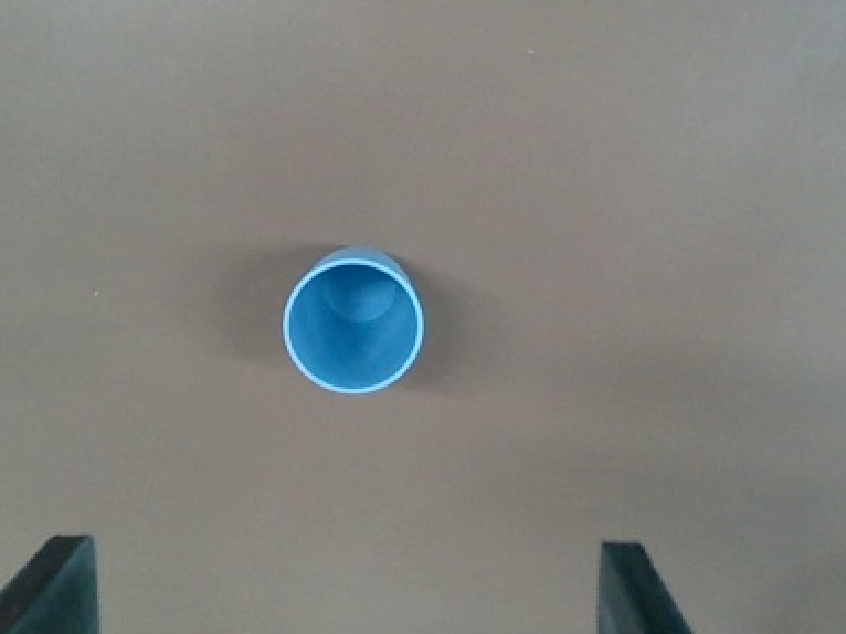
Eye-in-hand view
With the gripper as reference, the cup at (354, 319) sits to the left.
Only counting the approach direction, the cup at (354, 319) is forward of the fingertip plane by 42.1 centimetres.
